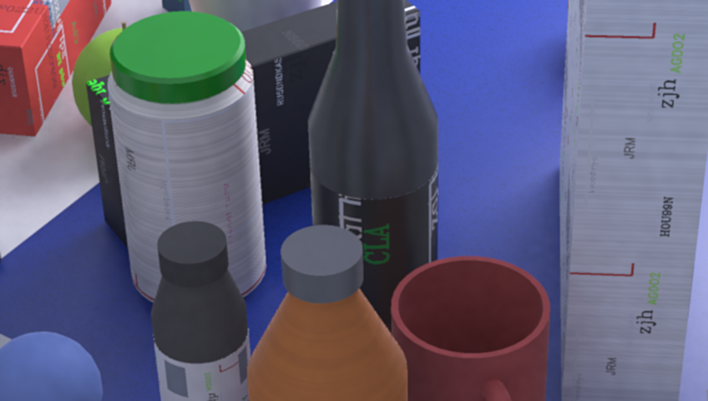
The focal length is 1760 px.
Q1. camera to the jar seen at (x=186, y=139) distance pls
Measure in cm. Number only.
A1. 84.6

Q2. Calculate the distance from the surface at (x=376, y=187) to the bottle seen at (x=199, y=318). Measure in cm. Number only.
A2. 10.2

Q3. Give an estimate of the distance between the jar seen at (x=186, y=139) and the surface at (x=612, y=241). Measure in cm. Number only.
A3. 20.9

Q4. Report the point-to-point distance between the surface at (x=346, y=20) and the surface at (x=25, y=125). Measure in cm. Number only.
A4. 34.2

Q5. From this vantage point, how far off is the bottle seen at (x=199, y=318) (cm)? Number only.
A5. 76.2

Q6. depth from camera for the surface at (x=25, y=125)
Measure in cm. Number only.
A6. 104.8

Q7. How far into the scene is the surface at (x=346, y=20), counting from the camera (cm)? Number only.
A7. 76.7

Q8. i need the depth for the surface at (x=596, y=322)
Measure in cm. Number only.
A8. 82.0

